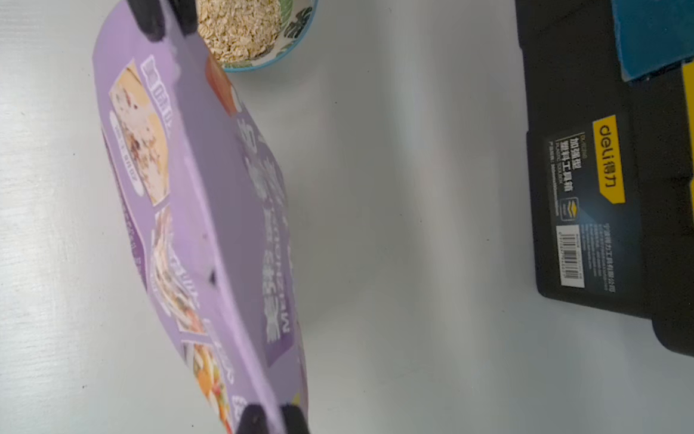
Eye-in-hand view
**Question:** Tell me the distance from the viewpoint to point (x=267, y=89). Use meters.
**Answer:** ~0.303 m

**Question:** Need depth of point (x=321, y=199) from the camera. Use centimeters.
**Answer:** ~31.3 cm

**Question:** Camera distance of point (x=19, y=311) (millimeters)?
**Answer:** ~235 mm

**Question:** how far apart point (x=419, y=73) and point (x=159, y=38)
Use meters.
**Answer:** ~0.291 m

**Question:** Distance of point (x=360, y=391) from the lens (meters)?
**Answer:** ~0.315 m

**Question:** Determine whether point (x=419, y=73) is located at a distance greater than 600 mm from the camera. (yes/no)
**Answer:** no

